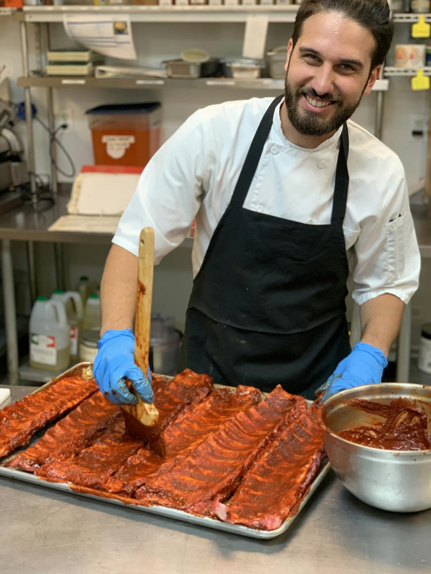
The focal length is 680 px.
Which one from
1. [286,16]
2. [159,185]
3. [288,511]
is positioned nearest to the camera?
[288,511]

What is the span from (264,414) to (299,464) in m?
0.23

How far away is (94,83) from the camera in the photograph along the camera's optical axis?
145 inches

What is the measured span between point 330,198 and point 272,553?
3.63ft

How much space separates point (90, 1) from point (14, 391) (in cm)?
290

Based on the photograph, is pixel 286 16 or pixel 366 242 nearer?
pixel 366 242

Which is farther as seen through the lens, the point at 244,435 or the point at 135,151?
the point at 135,151

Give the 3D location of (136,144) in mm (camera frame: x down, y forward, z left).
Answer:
(-826, 3943, 456)

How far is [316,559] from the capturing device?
4.09 ft

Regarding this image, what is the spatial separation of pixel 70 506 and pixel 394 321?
1084 millimetres

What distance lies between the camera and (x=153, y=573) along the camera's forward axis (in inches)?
47.4

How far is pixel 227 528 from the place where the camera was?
128 centimetres

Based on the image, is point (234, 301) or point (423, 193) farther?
point (423, 193)

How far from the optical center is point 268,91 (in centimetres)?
402

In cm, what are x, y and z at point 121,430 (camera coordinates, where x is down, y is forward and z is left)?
(34, 163, 23)

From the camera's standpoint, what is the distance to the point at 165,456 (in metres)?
1.52

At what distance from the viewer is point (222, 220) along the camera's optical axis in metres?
2.01

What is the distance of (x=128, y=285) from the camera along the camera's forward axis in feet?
6.11

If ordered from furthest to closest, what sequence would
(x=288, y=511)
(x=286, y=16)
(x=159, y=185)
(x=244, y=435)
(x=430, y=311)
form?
(x=430, y=311)
(x=286, y=16)
(x=159, y=185)
(x=244, y=435)
(x=288, y=511)

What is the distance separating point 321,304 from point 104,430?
799 millimetres

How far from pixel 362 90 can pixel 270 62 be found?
73.3 inches

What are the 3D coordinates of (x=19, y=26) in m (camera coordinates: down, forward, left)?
(-1.57, 4.09, 1.18)

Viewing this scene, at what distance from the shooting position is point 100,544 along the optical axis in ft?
4.18
